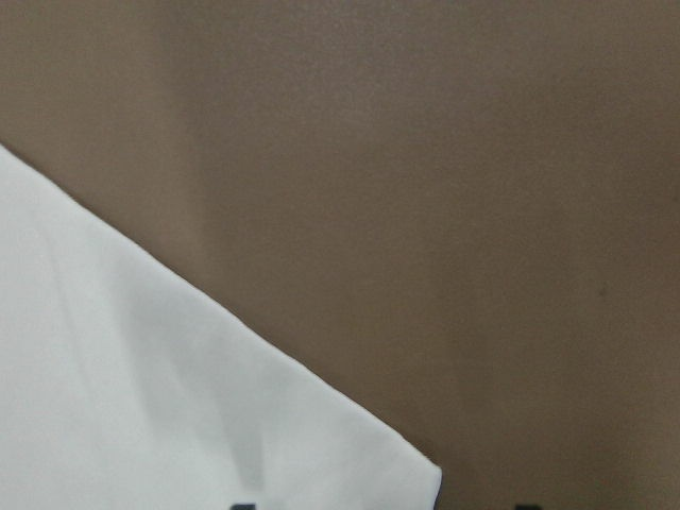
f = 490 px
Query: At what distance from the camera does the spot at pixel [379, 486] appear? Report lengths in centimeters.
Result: 16.3 cm
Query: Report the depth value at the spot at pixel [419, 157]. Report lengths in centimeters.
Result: 15.5 cm
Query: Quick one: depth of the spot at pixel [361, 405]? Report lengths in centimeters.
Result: 16.4 cm
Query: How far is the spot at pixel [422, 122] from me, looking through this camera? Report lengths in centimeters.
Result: 15.4 cm
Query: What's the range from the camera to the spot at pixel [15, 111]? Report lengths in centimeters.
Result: 16.9 cm
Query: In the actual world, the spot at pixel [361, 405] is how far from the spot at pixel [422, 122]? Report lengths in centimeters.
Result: 9.4 cm
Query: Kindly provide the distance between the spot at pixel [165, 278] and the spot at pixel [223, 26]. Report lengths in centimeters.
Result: 8.5 cm
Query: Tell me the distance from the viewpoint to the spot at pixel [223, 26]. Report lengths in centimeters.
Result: 15.8 cm
